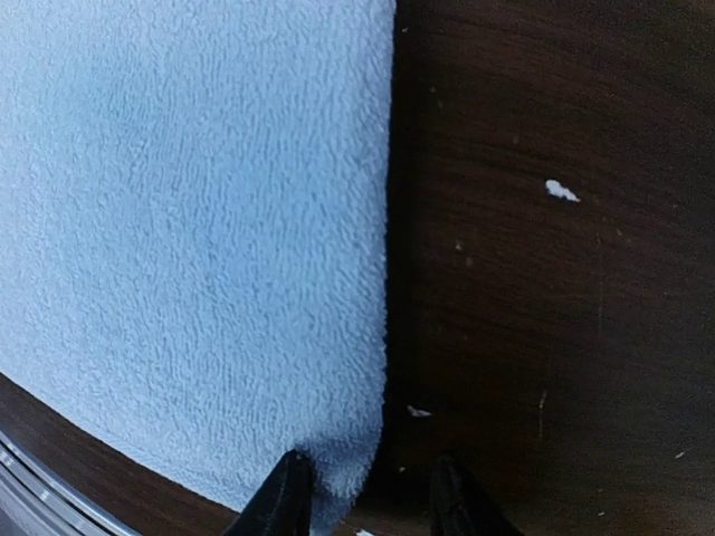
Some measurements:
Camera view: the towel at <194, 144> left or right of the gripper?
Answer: left
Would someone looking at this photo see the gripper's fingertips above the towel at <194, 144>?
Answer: no
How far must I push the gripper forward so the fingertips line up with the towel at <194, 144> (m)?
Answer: around 0.027 m
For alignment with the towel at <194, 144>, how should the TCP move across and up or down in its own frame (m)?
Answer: 0.043 m to the left / 0.081 m up
